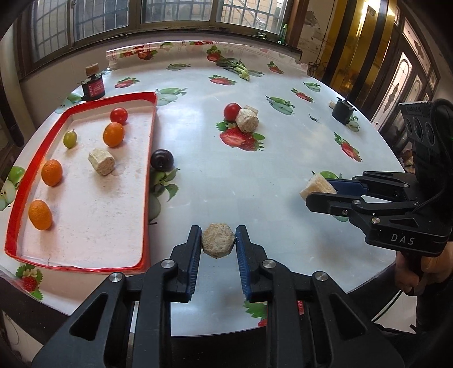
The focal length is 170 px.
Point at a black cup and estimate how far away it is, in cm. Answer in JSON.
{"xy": [343, 109], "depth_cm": 37.1}
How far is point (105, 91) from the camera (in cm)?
34.3
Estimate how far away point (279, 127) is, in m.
0.302
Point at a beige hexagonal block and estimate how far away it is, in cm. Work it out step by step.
Pixel: (218, 240)
Endpoints: (218, 222), (218, 258)
Size in pixels = 258 - 222 = 36 px
True size ≈ 2.4 cm
Distance = focal length * true size / size in pixels = 170 * 2.4 / 36 = 11.3 cm
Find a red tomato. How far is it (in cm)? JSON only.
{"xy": [232, 111], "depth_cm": 26.6}
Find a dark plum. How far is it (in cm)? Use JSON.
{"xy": [161, 159], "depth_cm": 19.0}
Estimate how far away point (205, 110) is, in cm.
30.2
